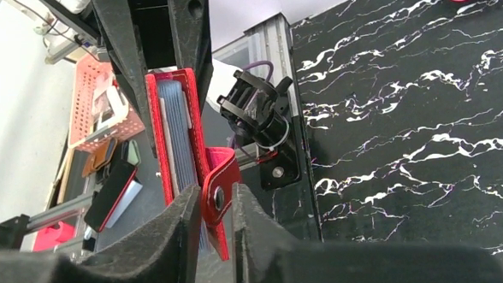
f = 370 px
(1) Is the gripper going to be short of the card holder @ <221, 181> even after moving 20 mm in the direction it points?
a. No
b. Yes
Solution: a
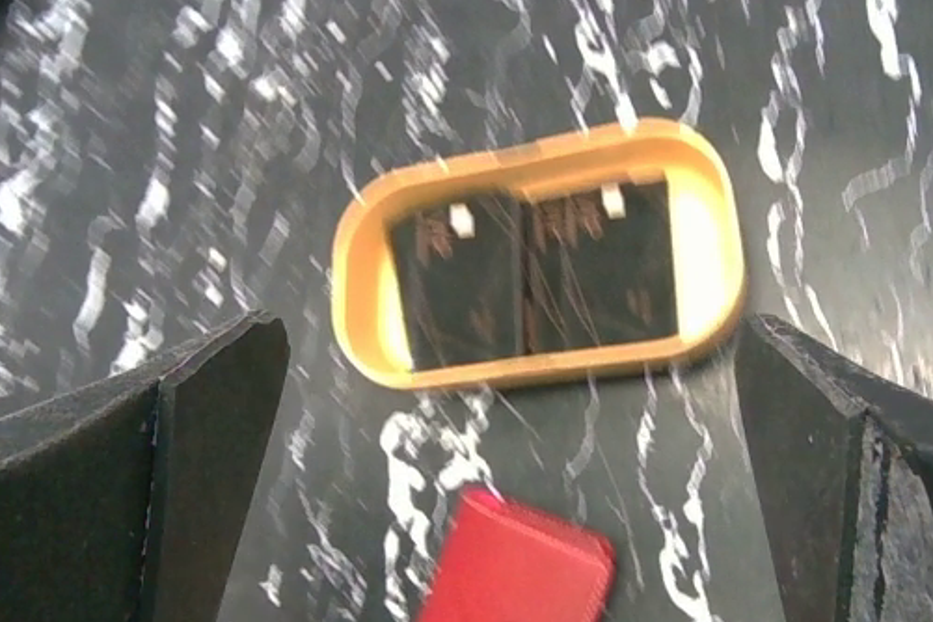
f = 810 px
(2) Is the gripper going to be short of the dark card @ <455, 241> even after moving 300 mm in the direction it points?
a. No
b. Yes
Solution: a
